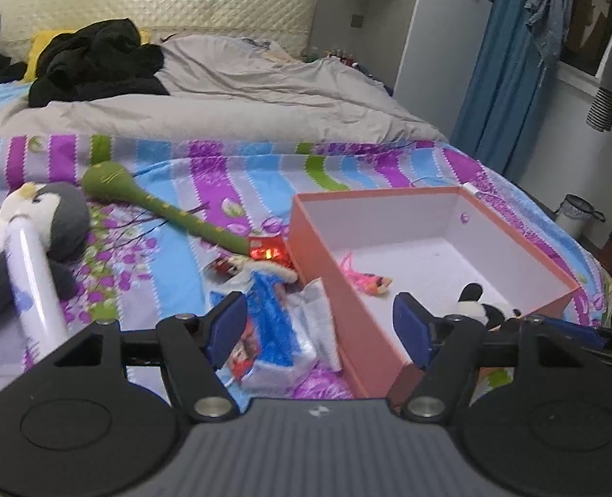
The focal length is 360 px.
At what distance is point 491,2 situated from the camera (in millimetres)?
1836

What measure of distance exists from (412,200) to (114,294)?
1.646 feet

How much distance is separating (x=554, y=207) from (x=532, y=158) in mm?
387

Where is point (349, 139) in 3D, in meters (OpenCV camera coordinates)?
(0.115, -0.287, 0.920)

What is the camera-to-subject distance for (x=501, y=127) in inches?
84.09

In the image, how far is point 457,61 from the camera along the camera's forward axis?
81.03 inches

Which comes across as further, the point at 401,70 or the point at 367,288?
the point at 401,70

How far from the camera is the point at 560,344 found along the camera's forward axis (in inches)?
2.90

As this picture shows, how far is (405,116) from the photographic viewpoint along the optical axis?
116.3 cm

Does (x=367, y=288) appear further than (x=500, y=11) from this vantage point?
No

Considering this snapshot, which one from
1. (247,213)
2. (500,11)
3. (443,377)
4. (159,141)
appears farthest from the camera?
(500,11)

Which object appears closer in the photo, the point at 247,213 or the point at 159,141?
the point at 247,213

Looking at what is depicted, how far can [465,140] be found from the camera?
244.7 centimetres

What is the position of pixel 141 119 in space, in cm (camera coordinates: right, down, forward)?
(-37.8, -28.4, 72.4)

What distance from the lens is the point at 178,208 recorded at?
62.9 centimetres

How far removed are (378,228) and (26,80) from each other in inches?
66.18

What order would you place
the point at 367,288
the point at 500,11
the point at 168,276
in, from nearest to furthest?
the point at 168,276, the point at 367,288, the point at 500,11

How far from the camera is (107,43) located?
33.72 inches

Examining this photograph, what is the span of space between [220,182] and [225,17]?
58.78 inches

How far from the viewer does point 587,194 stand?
1825 millimetres

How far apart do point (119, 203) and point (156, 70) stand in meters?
0.644

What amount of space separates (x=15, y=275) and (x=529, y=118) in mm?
2601

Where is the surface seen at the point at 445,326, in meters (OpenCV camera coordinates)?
(0.040, 0.023, 0.098)
